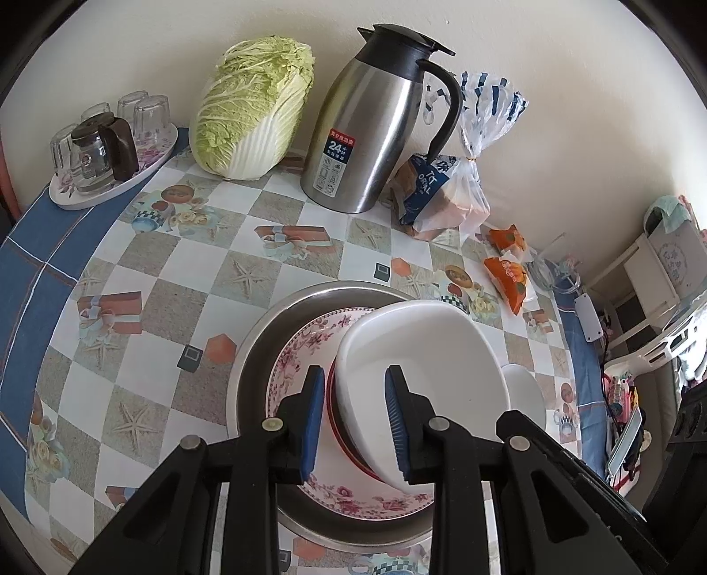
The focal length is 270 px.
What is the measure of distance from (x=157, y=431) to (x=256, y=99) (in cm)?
35.0

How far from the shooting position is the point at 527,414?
0.271 metres

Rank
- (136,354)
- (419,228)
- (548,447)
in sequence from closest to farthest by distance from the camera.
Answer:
(548,447) < (136,354) < (419,228)

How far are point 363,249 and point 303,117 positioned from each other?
0.267 meters

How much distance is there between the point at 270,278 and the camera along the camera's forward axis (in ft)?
0.945

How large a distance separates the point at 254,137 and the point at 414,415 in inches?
13.13

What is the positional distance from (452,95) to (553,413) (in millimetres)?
485

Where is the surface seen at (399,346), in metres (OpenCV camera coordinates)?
(0.032, 0.029, 0.184)

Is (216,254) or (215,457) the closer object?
(215,457)

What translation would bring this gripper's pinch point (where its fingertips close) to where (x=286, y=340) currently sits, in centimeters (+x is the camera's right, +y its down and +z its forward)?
(-5.0, -0.7, 7.4)

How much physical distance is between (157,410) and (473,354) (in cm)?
26.5

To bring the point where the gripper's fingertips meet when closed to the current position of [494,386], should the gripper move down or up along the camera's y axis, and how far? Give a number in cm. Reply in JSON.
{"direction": "down", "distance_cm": 2.0}

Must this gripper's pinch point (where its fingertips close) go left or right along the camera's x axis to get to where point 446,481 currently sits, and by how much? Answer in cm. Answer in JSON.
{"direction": "right", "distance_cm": 2.4}

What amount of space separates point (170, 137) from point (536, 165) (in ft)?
2.278

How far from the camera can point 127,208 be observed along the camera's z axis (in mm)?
261

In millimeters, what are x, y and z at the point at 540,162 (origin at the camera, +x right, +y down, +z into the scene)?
(371, -279, 387)

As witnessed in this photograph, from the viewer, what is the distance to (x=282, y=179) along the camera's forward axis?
382mm

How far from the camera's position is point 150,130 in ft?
0.976

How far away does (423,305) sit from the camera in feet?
0.541

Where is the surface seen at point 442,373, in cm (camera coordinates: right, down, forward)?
(6.5, 5.0, 18.3)

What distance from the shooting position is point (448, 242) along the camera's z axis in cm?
41.3

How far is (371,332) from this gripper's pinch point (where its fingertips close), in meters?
0.036

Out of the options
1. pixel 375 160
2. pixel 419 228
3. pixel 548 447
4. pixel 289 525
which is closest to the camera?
pixel 548 447

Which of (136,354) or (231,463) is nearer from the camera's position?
(231,463)

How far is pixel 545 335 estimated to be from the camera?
0.413 meters

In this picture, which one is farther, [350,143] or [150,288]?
[350,143]

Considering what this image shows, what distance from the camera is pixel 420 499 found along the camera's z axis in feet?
0.551
